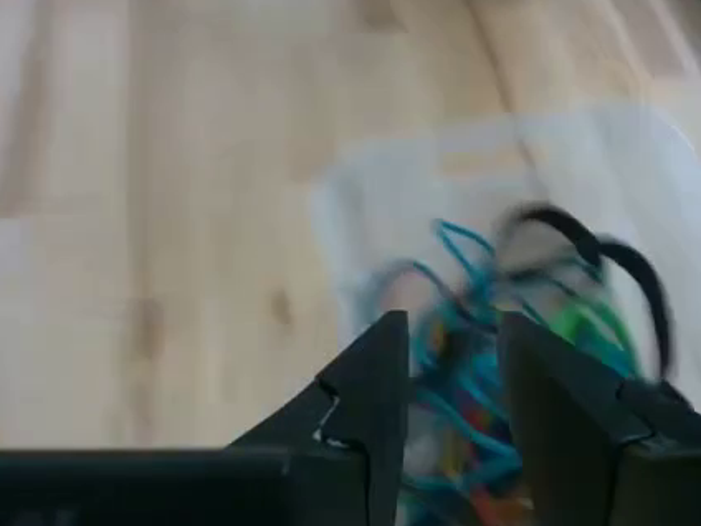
**Estimate depth: the spot at pixel (341, 197). Use a full sentence.**
The range from the camera to the spot at pixel (341, 197) is 0.289 m.

**Quick sanity check: the spot at pixel (389, 171) more than 0.2 m out from the camera? Return a boolean.**
true

**If you stretched a string from the spot at pixel (352, 497) straight to the spot at pixel (60, 30), how long would it be? Use a full sentence.**
The segment joining the spot at pixel (352, 497) and the spot at pixel (60, 30) has a length of 0.407 m.

**Estimate the camera's range to the spot at pixel (228, 121). Use a full sentence.**
In this image, the depth of the spot at pixel (228, 121) is roughly 0.320 m.

